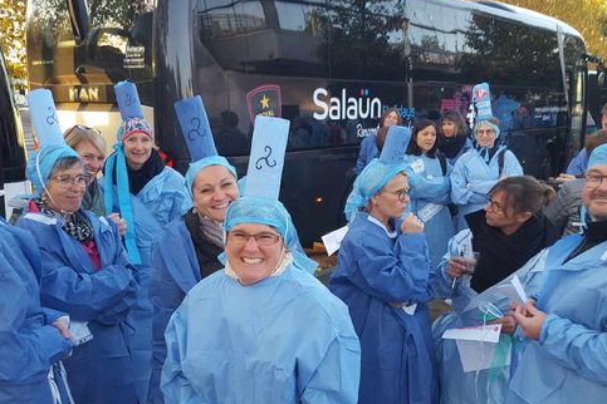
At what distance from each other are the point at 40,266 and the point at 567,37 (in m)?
12.6

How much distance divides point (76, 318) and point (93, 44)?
440 centimetres

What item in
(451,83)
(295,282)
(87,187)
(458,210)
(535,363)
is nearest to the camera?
(295,282)

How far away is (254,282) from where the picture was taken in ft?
5.90

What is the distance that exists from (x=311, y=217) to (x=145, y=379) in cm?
433

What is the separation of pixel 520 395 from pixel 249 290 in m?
1.12

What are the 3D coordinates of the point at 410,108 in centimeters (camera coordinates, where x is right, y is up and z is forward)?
(147, 129, 842)

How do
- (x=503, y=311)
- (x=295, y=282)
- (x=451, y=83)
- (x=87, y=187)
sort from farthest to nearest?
(x=451, y=83) > (x=87, y=187) > (x=503, y=311) > (x=295, y=282)

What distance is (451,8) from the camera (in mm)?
9167

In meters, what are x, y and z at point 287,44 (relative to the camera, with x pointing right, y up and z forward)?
(-0.18, 1.73, 6.63)

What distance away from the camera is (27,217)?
249cm

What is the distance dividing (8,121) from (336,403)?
3.17 meters

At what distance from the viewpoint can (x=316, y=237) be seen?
297 inches

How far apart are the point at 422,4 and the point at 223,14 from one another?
3.75m

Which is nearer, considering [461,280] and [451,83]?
[461,280]

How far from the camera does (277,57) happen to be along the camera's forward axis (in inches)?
257

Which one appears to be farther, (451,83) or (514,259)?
(451,83)

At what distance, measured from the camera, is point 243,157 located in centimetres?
625

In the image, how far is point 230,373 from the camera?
1.76 meters

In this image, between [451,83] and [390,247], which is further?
[451,83]

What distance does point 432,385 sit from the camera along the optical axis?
2823 mm

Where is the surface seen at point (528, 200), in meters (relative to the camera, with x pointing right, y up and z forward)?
(1.04, 0.01, 2.84)

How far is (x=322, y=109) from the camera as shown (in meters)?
7.10
